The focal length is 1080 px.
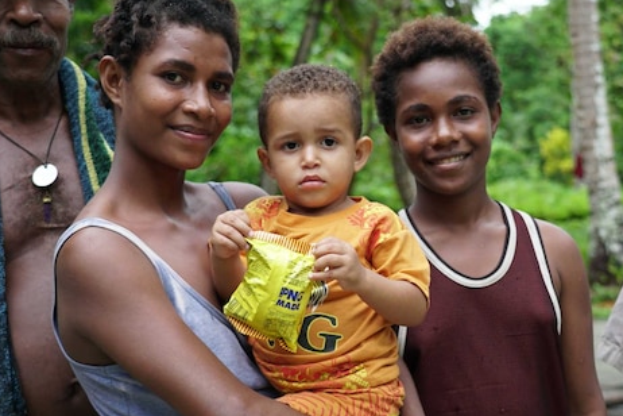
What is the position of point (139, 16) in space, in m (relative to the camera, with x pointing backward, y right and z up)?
(-2.11, -0.32, 0.36)

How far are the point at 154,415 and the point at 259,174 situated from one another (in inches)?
377

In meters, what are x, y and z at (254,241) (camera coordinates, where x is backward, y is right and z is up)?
(-2.00, -0.10, -0.06)

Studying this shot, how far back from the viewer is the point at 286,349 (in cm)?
201

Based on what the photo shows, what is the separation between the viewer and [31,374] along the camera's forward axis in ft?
7.66

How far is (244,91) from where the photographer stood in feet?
30.9

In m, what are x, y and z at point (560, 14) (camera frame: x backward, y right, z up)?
(-17.24, 4.00, 3.11)

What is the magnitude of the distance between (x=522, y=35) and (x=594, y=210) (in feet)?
53.5

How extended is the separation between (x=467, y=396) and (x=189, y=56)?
895 millimetres

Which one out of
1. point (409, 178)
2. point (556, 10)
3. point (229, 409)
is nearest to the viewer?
point (229, 409)

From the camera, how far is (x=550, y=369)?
2311mm

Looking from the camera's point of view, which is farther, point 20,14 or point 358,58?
point 358,58

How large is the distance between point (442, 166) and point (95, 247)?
797 millimetres

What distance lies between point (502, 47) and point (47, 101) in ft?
80.2

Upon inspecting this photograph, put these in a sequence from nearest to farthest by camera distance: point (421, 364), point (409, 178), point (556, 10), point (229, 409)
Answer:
point (229, 409), point (421, 364), point (409, 178), point (556, 10)

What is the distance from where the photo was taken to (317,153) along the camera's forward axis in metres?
2.18

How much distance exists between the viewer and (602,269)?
10.8 meters

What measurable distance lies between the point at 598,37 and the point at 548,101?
16.2 meters

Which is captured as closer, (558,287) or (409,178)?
(558,287)

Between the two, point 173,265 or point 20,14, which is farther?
point 20,14

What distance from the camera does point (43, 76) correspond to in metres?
2.53

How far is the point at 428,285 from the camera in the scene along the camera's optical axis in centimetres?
213

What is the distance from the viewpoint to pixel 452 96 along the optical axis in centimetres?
236
